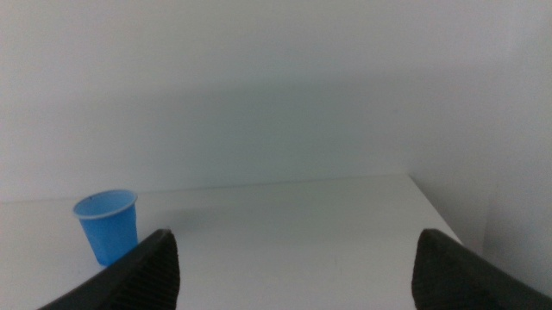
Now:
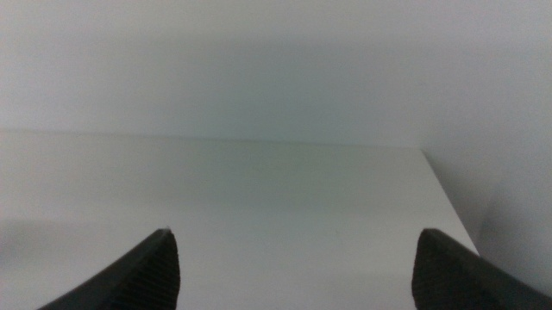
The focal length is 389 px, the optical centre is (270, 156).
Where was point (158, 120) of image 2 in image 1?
[151, 177]
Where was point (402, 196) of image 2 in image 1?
[398, 219]
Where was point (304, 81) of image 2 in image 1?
[288, 121]
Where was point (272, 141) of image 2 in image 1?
[266, 183]
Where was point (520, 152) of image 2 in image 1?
[508, 164]
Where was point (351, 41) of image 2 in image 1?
[327, 79]
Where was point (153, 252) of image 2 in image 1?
on the gripper
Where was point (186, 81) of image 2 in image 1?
[175, 135]
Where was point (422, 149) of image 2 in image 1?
[412, 173]
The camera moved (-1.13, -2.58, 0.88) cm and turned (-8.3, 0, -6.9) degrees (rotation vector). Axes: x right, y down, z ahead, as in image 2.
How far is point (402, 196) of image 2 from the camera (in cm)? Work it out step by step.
Match in image 1: (398, 219)
Lens distortion: small
Without the rotation = (398, 219) rotated by (8.3, 0, 6.9) degrees = (391, 177)
Parallax in y = 177 − 196 = -19 px
Pixels from centre = 177 − 156 = 21 px
Depth = (focal length × move down − pixels from centre × move ahead) ÷ parallax = (389 × (-2.58) − 21 × 0.88) ÷ (-19) = (-1003.62 − 18.48) ÷ (-19) = -1022.1 ÷ (-19) = 53.8 cm
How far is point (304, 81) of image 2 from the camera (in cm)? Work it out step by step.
Match in image 1: (288, 121)
Lens distortion: small
Without the rotation = (288, 121) rotated by (8.3, 0, 6.9) degrees = (296, 66)
Parallax in y = 66 − 81 = -15 px
Pixels from centre = 66 − 156 = -90 px
Depth = (focal length × move down − pixels from centre × move ahead) ÷ parallax = (389 × (-2.58) − (-90) × 0.88) ÷ (-15) = (-1003.62 − (-79.2)) ÷ (-15) = -924.42 ÷ (-15) = 61.6 cm
